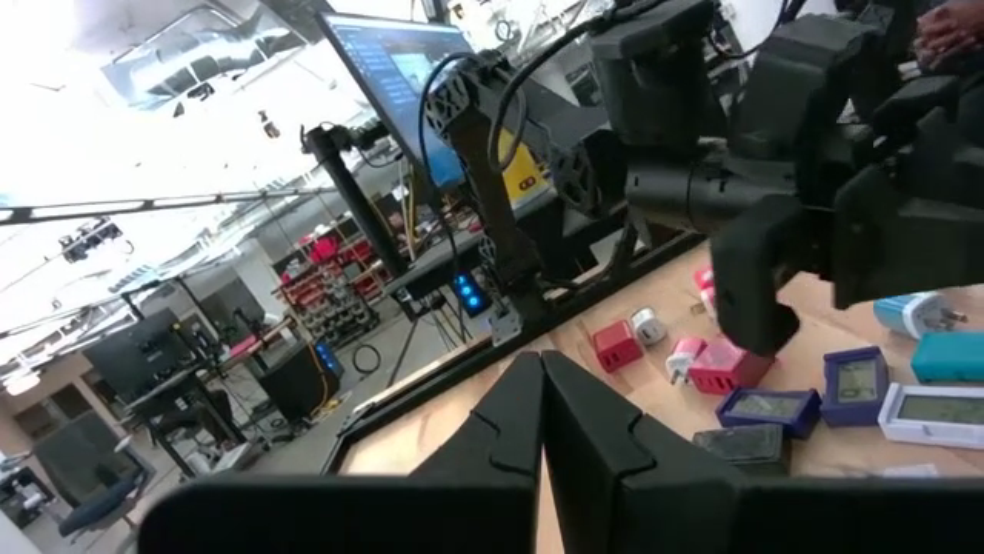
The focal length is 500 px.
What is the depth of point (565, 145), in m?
0.360
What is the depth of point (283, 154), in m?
4.873
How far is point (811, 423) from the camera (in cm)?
32.8
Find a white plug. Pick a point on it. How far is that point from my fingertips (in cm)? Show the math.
Where the fingertips would meet: pixel (542, 369), depth ~ 11.0 cm
White plug: pixel (651, 330), depth ~ 55.1 cm
Forward = object depth - fingertip depth = 55.1 - 11.0 = 44.1 cm
Right of the fingertips ~ 16.1 cm
Down from the fingertips ~ 3.4 cm
Straight-line distance = sqrt(forward**2 + right**2 + down**2) = sqrt(44.1**2 + 16.1**2 + 3.4**2) = 47.1 cm
